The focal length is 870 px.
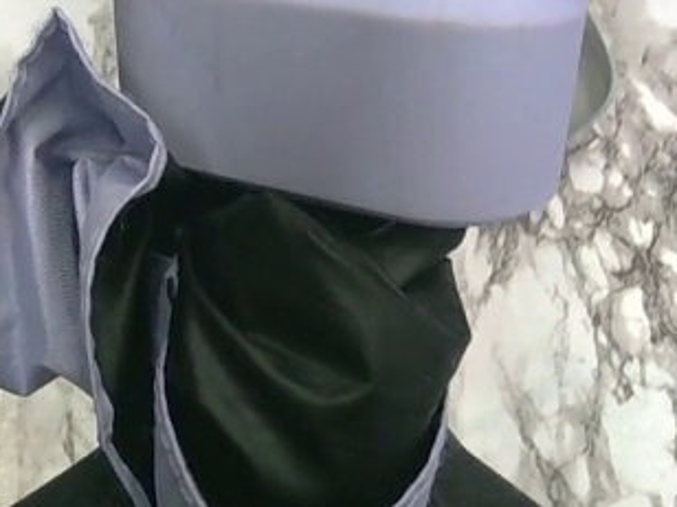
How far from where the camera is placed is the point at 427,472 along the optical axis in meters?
0.090

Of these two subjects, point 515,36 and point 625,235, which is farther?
point 625,235

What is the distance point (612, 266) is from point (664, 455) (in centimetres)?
10.8

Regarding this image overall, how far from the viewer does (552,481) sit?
434 millimetres

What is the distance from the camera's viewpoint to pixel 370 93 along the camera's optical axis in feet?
0.279

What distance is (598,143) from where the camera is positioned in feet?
1.721

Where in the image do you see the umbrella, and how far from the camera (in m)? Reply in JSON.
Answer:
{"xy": [282, 391], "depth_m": 0.083}

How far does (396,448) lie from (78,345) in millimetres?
38

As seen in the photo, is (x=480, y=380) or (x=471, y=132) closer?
(x=471, y=132)

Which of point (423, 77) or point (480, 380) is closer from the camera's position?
point (423, 77)

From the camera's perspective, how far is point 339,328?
0.084 m

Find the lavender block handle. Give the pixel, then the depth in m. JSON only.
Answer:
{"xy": [348, 84], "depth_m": 0.085}

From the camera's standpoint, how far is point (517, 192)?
8.9 cm

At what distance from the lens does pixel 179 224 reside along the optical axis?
0.301ft

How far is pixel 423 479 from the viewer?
0.089 metres

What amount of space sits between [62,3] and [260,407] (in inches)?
19.43

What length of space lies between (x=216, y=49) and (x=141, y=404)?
0.038 m

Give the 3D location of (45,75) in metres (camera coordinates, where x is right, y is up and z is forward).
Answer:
(-0.031, 0.019, 0.092)

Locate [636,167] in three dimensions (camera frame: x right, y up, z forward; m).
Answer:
(0.179, 0.051, 0.521)
